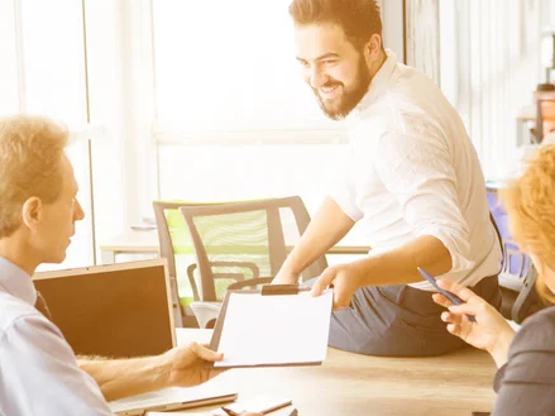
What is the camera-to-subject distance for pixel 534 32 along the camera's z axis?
1589cm

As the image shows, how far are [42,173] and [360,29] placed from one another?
4.41ft

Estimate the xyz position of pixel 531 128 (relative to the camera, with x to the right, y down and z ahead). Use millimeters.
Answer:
(2582, -809, 10182)

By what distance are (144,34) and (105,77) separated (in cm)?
45

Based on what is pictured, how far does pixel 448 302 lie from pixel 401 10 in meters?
4.96

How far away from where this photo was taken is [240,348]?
2.25 m

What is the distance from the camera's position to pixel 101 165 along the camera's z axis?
667 cm

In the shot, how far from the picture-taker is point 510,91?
12698 mm

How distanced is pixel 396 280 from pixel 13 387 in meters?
1.13

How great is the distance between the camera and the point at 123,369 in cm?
232

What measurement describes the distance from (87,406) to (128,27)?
5.36 m

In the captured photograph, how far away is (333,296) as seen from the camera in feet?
8.04

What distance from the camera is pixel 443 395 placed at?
238 cm

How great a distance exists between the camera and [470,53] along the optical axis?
31.5 feet

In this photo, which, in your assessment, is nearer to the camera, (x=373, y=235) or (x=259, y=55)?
(x=373, y=235)

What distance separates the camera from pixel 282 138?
6.98 m

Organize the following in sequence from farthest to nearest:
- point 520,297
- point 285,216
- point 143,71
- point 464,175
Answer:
1. point 143,71
2. point 285,216
3. point 520,297
4. point 464,175

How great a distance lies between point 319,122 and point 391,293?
4321 millimetres

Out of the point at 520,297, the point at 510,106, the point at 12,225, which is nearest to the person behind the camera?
the point at 12,225

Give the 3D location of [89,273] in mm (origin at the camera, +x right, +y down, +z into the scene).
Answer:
(-454, 159, 2421)

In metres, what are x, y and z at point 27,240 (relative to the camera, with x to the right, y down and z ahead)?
(-0.47, 0.06, 1.89)

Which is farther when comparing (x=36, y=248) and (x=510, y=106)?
(x=510, y=106)

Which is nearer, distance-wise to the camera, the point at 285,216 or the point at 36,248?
the point at 36,248
